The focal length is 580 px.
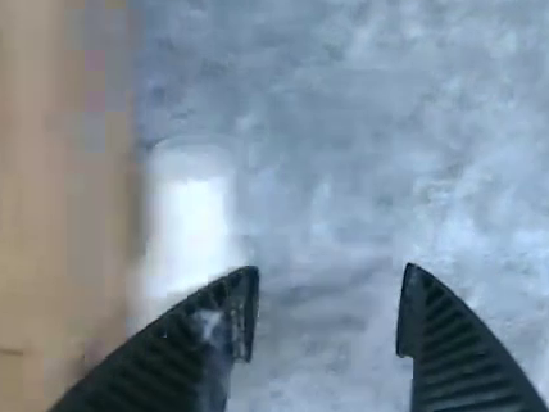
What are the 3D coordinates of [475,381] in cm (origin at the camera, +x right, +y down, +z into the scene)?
(3.1, 2.7, 9.0)

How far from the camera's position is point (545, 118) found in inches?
3.66

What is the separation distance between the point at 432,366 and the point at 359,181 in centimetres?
3.3

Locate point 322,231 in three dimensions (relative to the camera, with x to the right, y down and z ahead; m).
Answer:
(0.009, 0.005, 0.110)

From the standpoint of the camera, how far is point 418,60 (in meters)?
0.090

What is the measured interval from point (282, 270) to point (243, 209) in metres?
0.016

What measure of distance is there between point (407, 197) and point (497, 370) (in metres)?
0.032

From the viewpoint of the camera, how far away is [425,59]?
89 millimetres

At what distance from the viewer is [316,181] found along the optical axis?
0.104 m

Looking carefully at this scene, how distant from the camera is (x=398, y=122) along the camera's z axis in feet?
0.314

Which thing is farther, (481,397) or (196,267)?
(196,267)

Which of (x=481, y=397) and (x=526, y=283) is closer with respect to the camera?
(x=481, y=397)

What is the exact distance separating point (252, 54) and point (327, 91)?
0.54 inches

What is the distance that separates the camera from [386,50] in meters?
0.089

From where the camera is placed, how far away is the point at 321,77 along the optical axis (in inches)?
3.65

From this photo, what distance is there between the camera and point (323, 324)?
0.124 meters

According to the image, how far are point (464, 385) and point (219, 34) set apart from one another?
6.7cm

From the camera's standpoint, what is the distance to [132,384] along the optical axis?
9.4cm

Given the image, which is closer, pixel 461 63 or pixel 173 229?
pixel 461 63

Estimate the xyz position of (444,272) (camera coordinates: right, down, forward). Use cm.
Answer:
(3.3, 1.3, 11.3)

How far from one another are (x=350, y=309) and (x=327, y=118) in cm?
4.4
